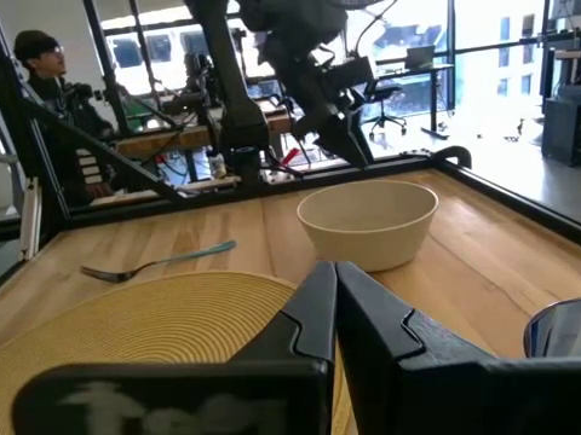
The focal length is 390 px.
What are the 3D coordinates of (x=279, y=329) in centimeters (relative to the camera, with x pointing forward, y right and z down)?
(6.9, -0.2, 1.9)

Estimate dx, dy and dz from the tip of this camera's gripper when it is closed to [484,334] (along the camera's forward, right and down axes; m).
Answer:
(0.222, 0.152, 0.082)

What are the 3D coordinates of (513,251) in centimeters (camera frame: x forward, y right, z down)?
(44.5, 25.9, 4.0)

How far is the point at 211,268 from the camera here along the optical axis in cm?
51.8

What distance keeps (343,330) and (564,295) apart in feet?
1.198

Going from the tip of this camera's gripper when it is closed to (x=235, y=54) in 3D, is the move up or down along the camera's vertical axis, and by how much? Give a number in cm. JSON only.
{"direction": "up", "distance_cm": 30.5}

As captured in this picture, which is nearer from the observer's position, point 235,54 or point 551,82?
point 235,54

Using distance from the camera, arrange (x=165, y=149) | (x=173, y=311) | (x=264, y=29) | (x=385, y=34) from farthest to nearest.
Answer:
(x=385, y=34) → (x=165, y=149) → (x=264, y=29) → (x=173, y=311)

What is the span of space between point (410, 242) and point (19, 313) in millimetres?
467

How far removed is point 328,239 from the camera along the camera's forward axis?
0.431 m

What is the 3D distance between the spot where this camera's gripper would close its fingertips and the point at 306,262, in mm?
387

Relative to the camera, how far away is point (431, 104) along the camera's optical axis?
455.6 cm

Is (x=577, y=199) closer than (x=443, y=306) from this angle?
No

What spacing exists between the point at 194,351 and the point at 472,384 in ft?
1.177

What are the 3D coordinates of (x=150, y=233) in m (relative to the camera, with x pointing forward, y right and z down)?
(0.663, -0.232, 0.027)

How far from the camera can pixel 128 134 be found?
5.919 feet

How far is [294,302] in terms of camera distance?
0.079 m

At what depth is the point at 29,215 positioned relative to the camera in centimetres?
66.6

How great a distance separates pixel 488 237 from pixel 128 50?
165.72 inches

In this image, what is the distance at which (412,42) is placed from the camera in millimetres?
4434

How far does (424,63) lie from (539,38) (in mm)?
1129

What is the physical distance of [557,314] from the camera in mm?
333

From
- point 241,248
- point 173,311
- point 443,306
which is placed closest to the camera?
point 443,306

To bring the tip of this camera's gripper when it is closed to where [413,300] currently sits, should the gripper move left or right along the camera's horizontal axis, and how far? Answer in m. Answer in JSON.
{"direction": "right", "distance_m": 0.108}

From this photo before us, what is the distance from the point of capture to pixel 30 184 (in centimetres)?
68.6

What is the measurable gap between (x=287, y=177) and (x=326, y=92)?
0.304 metres
